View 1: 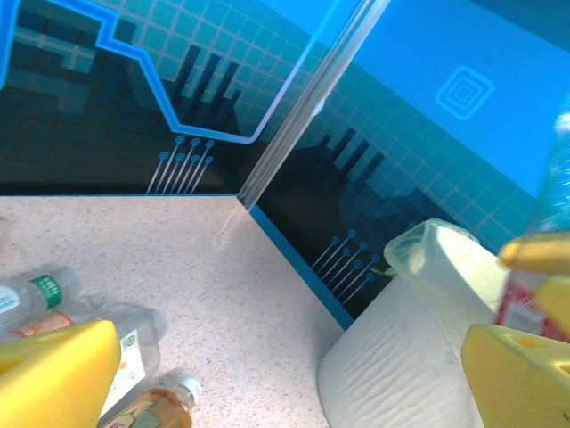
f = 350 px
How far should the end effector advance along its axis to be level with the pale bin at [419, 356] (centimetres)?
22.0 centimeters.

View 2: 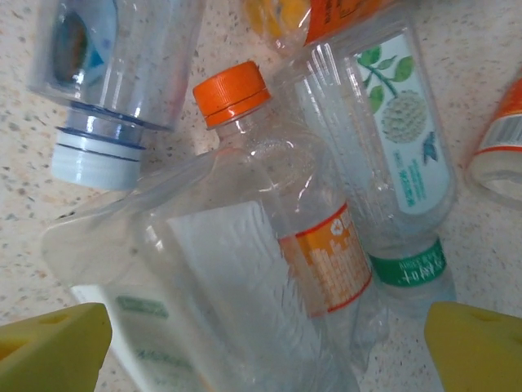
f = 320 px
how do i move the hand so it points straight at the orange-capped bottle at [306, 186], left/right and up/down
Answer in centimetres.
1.6 centimeters to the right and 1.9 centimeters up.

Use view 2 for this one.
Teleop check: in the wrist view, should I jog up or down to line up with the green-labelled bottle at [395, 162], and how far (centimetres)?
2.5 centimeters up.

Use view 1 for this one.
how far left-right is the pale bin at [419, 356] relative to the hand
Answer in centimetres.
15.3 centimeters to the right.

